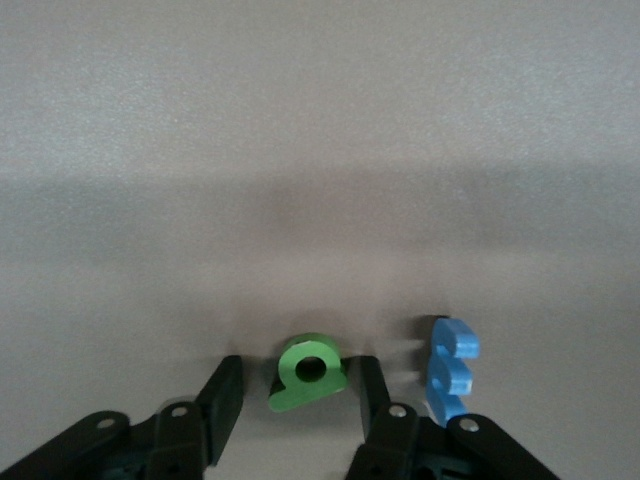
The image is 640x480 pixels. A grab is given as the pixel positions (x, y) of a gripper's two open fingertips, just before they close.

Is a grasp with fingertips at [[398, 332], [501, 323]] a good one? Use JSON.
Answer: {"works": true}

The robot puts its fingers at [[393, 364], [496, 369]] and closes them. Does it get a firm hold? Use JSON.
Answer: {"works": true}

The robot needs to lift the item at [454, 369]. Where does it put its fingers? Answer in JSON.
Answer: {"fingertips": [[403, 358], [491, 365]]}

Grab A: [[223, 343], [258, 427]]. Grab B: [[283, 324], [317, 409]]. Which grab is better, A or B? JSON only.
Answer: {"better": "B", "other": "misses"}

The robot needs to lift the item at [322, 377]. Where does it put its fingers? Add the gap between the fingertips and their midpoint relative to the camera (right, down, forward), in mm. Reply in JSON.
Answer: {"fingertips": [[278, 314], [323, 416]], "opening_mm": 47, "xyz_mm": [-8, 48, 150]}

